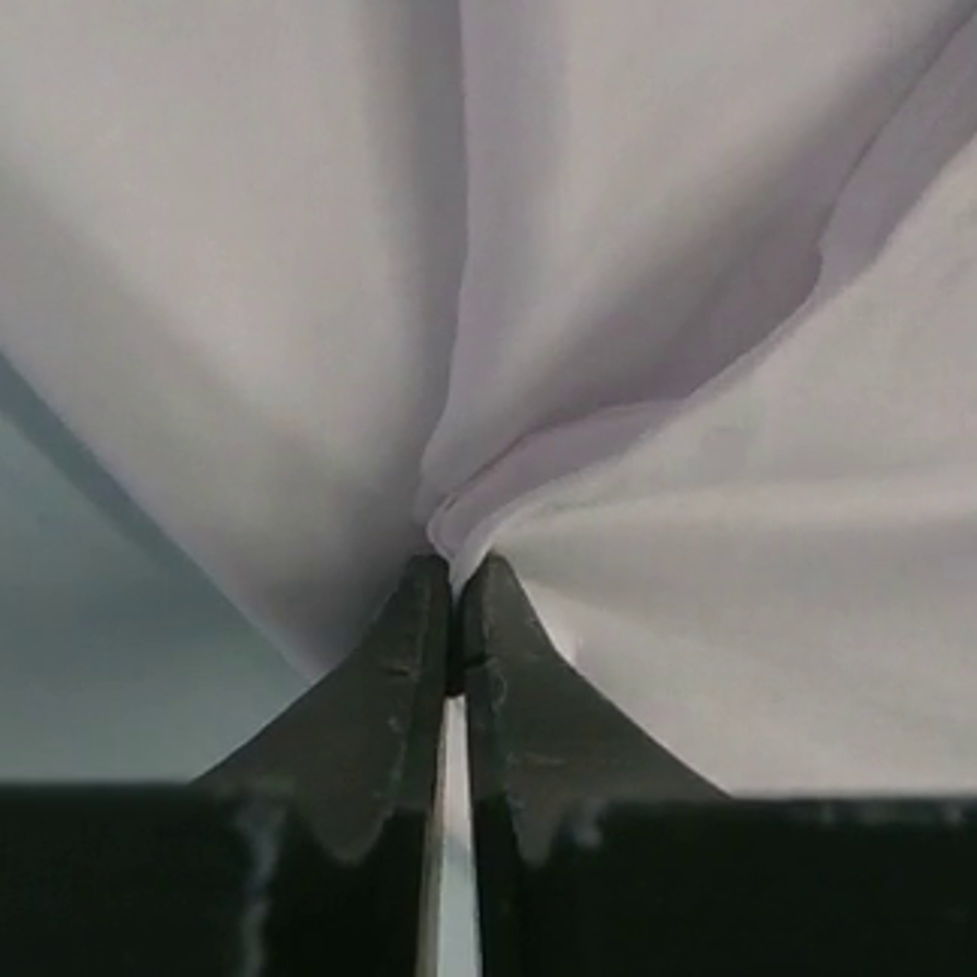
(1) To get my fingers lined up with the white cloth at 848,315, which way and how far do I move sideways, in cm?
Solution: For the white cloth at 848,315: 5.3 centimeters to the right.
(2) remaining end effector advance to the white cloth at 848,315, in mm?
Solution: About 32 millimeters.
